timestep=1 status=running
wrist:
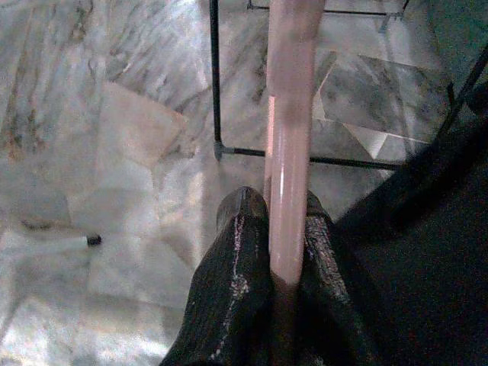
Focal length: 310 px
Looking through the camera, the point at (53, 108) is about 97.0cm away.
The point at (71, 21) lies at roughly 113.2cm from the camera.
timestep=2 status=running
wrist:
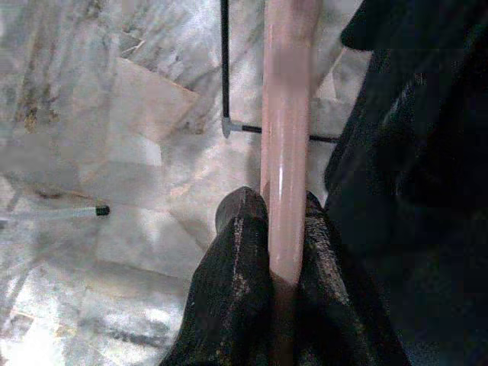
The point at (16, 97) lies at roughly 97.4cm from the camera.
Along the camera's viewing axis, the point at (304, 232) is 6.3cm out.
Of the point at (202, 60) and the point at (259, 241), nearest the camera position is the point at (259, 241).
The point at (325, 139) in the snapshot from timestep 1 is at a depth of 90.7cm.
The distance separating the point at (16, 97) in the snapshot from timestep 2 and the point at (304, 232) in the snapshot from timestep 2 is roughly 119.9cm.
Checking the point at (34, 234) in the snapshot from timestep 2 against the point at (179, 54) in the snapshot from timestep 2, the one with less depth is the point at (34, 234) in the snapshot from timestep 2.
